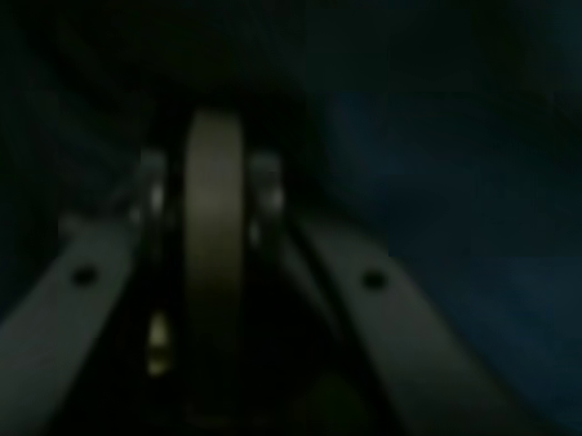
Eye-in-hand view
Q: Looking at this photo, what's the depth of the point at (81, 307)?
A) 14.7 cm B) 7.7 cm
A: B
Q: Estimate the camera's range to the point at (510, 74).
A) 7.9 cm B) 13.4 cm
A: B
Q: Which is closer to where the photo was taken from, the point at (505, 406) or the point at (509, 53)?
A) the point at (505, 406) B) the point at (509, 53)
A: A
Q: What's the depth to the point at (534, 48)?
A) 6.3 cm B) 3.0 cm C) 27.6 cm D) 13.2 cm
A: D
Q: I'd like the distance from the camera to the point at (578, 38).
A) 3.9 cm B) 7.1 cm C) 24.0 cm D) 13.1 cm
A: D
Q: Tell me how far into the scene the point at (409, 44) sits, measured from the camera.
A) 7.3 cm B) 4.0 cm C) 2.2 cm D) 13.3 cm
A: D
